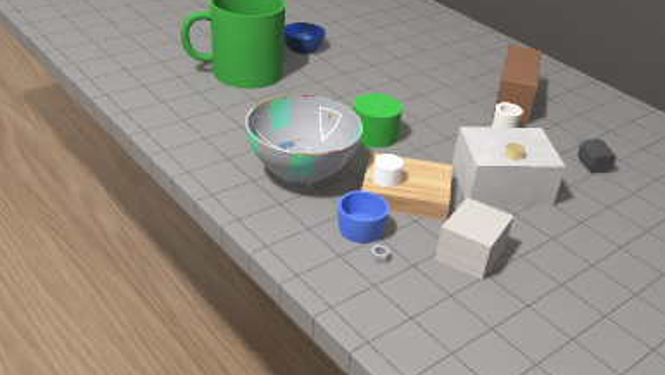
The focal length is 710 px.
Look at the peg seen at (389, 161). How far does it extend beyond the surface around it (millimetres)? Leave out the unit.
20
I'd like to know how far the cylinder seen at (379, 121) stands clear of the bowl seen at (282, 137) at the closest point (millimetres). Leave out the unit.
37
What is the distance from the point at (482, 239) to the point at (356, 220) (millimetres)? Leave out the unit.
114
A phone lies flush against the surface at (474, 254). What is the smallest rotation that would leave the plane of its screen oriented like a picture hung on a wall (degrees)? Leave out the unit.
0
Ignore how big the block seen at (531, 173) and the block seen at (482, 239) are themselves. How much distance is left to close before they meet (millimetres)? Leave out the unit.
43
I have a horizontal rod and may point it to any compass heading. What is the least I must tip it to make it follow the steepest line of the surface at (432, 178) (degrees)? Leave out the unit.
0
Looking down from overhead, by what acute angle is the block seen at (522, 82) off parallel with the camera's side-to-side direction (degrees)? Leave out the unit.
75
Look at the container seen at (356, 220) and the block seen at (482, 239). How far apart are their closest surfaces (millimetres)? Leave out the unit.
54
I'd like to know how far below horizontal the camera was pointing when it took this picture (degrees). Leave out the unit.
35
